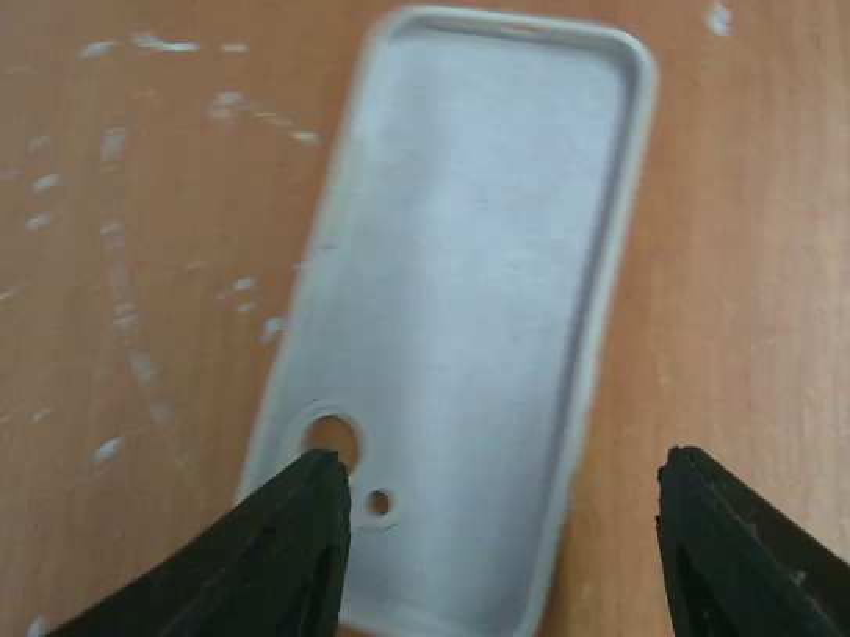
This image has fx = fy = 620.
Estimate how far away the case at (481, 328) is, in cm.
16.6
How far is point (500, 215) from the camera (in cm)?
16.1
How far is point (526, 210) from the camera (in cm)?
16.0
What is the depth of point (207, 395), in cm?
16.5
